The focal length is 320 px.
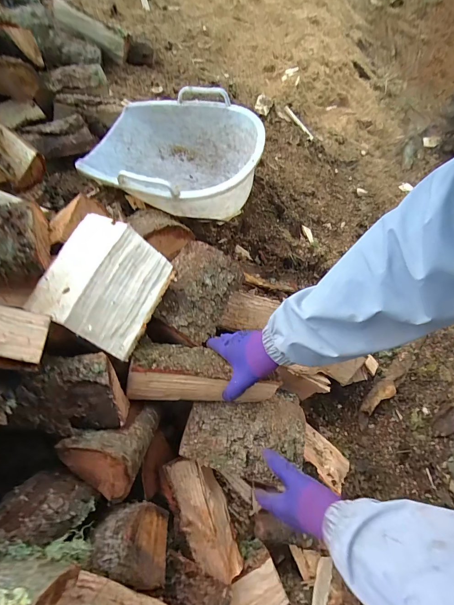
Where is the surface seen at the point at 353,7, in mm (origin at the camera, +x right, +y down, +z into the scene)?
(747, -1741, 1910)

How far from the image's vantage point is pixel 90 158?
840 mm

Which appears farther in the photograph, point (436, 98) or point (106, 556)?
point (436, 98)

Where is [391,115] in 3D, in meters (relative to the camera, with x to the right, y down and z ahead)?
(0.884, -1.004, 1.723)

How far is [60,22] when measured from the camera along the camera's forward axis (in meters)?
1.059

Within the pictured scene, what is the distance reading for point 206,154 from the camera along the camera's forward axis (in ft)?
3.313

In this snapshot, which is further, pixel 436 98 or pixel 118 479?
pixel 436 98

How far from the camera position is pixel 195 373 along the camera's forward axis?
0.488m

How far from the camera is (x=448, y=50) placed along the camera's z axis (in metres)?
1.883

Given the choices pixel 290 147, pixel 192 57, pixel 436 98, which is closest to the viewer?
pixel 290 147

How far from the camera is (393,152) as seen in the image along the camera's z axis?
1.570 metres

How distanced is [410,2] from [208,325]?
8.691ft

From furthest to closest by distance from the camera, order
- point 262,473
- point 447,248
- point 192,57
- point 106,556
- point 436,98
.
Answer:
point 436,98 → point 192,57 → point 262,473 → point 106,556 → point 447,248

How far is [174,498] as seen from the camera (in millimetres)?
545

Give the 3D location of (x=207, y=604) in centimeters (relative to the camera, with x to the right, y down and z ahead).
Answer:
(-2.8, 43.4, 45.2)

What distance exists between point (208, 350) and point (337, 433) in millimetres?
514

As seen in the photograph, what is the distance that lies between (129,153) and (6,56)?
1.166ft

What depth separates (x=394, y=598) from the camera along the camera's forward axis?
29.0cm

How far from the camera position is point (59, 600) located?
0.871ft

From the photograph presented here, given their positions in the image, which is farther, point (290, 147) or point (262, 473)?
point (290, 147)

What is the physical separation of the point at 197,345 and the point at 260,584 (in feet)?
1.434

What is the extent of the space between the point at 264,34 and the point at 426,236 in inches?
70.89

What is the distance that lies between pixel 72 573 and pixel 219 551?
31.0 cm
